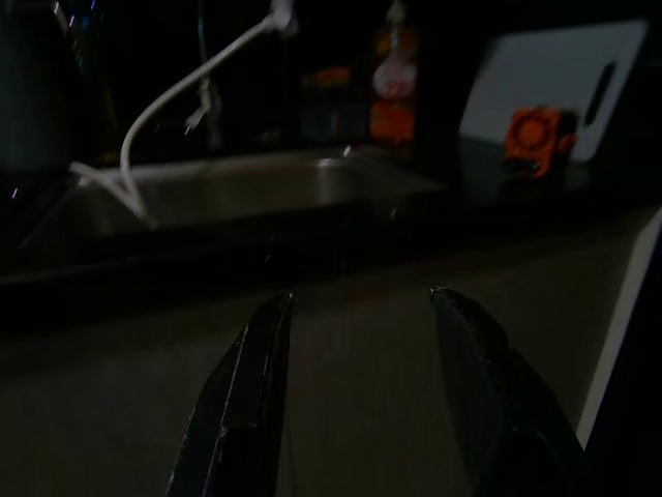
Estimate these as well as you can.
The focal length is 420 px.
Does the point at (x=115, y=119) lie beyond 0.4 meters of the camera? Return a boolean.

True

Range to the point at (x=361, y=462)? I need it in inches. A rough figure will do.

23 inches

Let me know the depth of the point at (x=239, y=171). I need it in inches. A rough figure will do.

31 inches

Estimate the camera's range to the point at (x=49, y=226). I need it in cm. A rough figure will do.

55 centimeters

